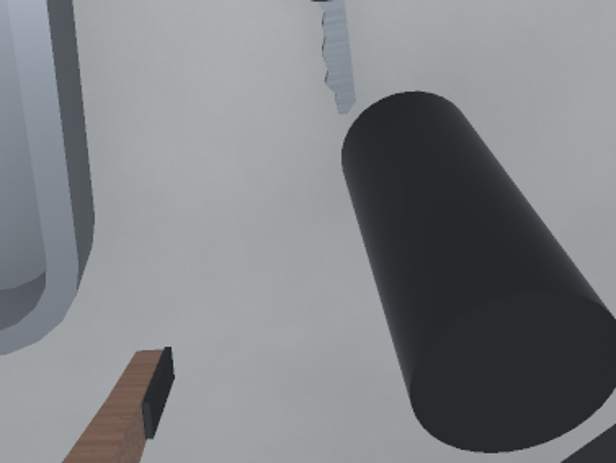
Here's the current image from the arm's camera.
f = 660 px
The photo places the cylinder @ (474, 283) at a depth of 0.109 m.
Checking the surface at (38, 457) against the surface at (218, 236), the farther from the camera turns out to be the surface at (38, 457).
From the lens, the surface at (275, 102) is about 0.173 m away.
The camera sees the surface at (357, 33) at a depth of 0.165 m.
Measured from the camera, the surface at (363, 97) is 0.174 m away.
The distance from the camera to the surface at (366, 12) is 0.162 m.
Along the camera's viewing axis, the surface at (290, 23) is 0.162 m out.
